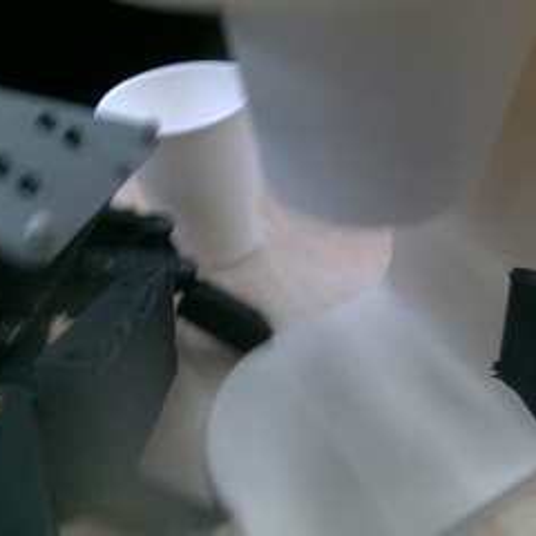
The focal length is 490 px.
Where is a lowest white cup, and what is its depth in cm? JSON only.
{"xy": [197, 179], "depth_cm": 24.4}
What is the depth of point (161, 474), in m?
0.190
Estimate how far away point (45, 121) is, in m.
0.136
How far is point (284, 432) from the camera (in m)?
0.196
